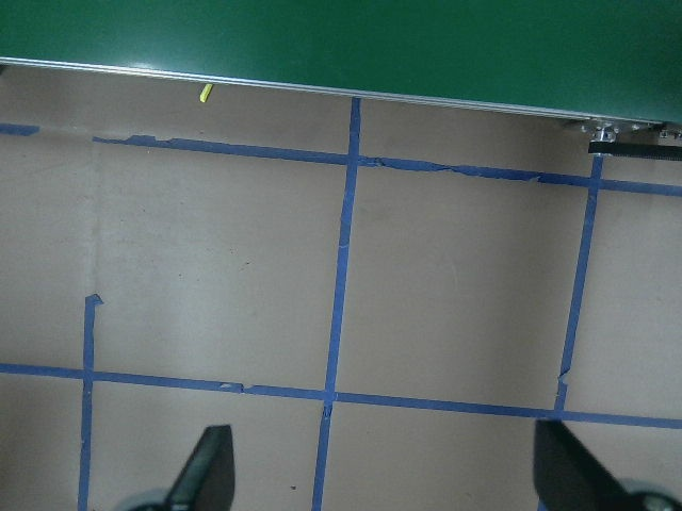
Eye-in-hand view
- how far away is pixel (x=523, y=191) from the camera in this shot
Answer in inches. No need to be exact. Leave out the unit.
= 19
- How far does pixel (x=449, y=68) lie from the point of view of this shot, in inches? No need to be exact. Leave out the unit.
= 16
- Measure how much further back pixel (x=426, y=323) is relative to pixel (x=659, y=72). Answer in inches. No need to be exact. Leave out the unit.
= 4
- How far away does pixel (x=55, y=245) sit from the point where this was shot, in inches? No need to be exact. Leave out the unit.
= 19
- Say the depth of pixel (x=247, y=414). Answer in inches. No need to be exact. Leave out the unit.
= 20
- how far apart pixel (x=449, y=68) and pixel (x=523, y=191)
Answer in inches. No need to be exact. Leave out the unit.
= 6
